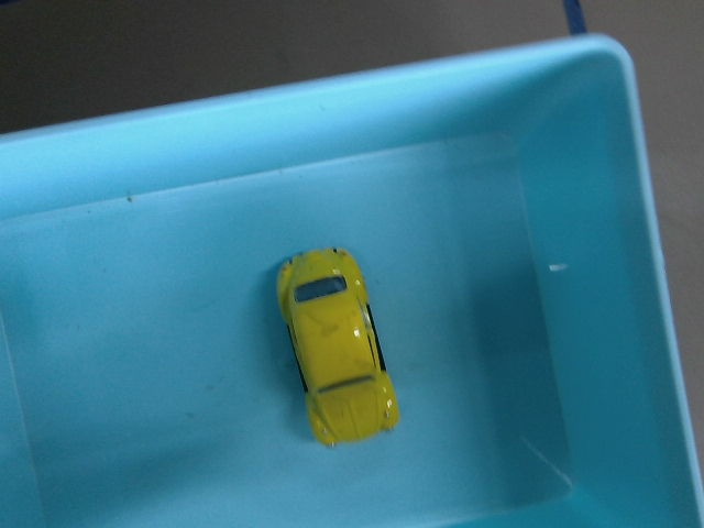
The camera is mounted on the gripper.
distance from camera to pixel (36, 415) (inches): 11.0
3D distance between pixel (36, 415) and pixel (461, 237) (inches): 10.1
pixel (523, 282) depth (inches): 11.5
